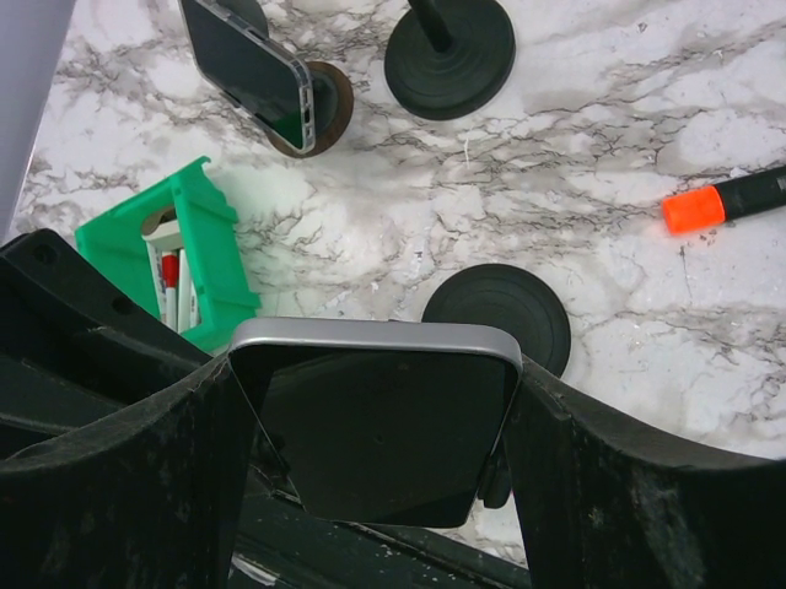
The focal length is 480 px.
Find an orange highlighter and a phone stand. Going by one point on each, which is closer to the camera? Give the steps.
Orange highlighter: pixel (705, 207), depth ≈ 32.2 cm
Phone stand: pixel (451, 48), depth ≈ 39.3 cm
Comparison: 32.2 < 39.3
Closer: orange highlighter
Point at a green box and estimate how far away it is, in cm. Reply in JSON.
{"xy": [111, 242], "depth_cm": 45.1}
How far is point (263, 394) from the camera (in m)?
0.126
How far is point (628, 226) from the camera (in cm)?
35.2
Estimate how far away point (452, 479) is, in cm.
15.5
